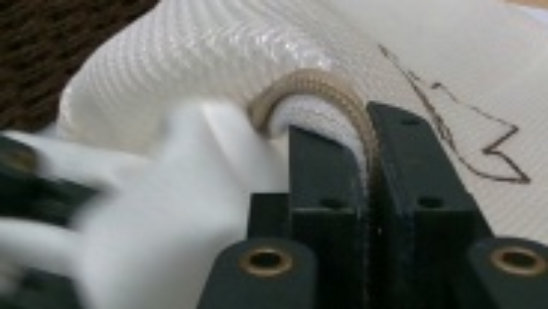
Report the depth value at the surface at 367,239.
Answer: 88 mm or so.
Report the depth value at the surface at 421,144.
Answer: 94 mm or so.
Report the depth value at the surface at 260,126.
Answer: 118 mm or so.
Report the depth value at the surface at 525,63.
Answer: 345 mm or so.
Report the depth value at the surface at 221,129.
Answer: 117 mm or so.
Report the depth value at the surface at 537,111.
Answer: 309 mm or so.
